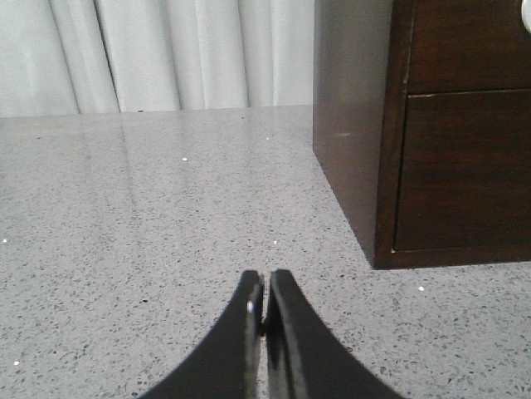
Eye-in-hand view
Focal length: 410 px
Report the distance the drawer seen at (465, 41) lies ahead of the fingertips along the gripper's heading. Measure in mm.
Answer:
about 131 millimetres
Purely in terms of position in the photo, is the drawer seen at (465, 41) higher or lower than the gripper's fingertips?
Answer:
higher
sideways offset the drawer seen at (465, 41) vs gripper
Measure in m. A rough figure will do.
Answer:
right by 0.11 metres
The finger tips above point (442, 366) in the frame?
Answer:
yes
